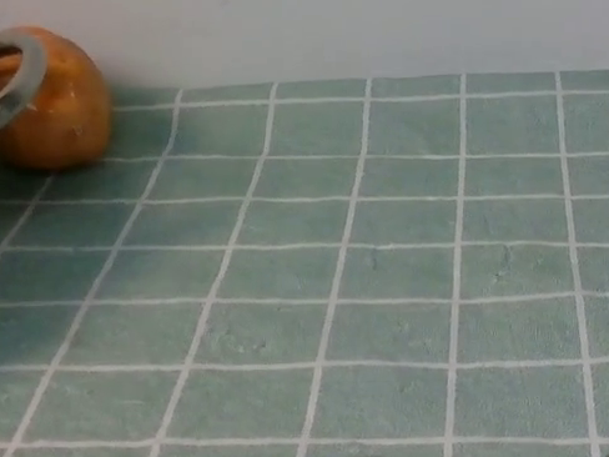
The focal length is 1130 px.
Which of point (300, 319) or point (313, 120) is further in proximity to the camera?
point (313, 120)

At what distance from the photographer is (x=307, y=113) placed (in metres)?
0.582

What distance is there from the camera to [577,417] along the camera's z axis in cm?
36.5

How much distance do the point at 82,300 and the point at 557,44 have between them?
27.3 cm

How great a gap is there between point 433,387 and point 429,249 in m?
0.090

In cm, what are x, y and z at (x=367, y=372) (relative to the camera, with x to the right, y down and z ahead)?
(2.2, 5.1, 40.1)

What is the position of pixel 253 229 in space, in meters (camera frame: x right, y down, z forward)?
(-0.021, 0.000, 0.495)

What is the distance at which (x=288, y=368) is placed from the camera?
1.338 ft

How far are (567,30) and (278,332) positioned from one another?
0.809ft

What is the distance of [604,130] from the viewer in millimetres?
535

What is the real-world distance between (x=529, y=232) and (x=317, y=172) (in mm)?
112

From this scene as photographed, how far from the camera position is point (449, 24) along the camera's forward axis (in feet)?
1.891

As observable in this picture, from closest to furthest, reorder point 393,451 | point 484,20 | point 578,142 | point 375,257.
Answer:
1. point 393,451
2. point 375,257
3. point 578,142
4. point 484,20

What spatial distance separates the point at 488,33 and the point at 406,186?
4.56 inches

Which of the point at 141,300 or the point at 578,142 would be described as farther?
the point at 578,142

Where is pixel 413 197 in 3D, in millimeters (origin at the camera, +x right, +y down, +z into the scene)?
(48, -14, 503)

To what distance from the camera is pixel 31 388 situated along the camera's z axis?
41.5cm

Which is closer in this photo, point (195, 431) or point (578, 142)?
point (195, 431)

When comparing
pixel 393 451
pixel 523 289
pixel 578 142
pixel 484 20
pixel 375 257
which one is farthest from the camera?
pixel 484 20

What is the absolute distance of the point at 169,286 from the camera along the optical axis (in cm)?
46.3

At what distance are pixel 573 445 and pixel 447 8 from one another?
0.284 m

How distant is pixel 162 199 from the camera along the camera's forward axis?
20.66 inches

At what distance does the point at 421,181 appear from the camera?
1.684ft
